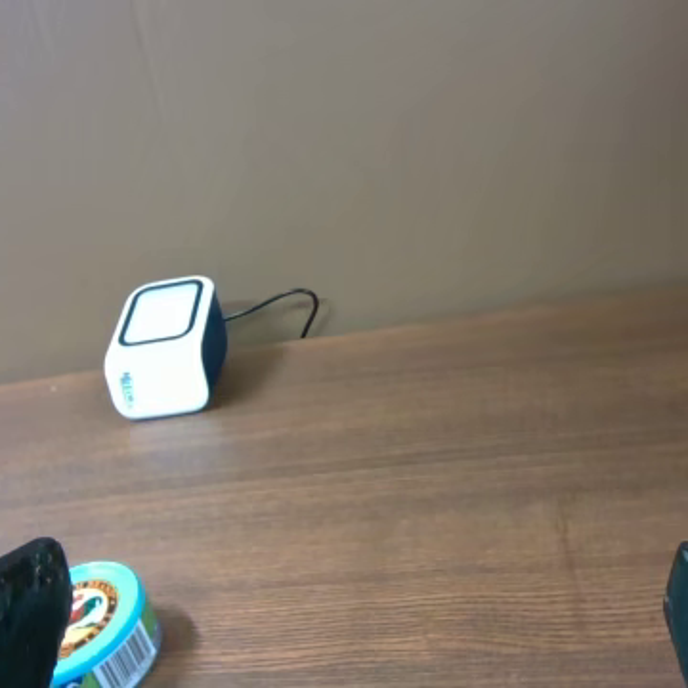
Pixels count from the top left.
(1) If you push the small printed barcode at x=130, y=652 sideways from its left side, as seen from the camera, does it move toward the gripper or away from the gripper?
A. toward the gripper
B. away from the gripper
Solution: A
(2) Which side edge of the image is the small printed barcode at x=130, y=652 close to, right or left?
A. right
B. left
Solution: B
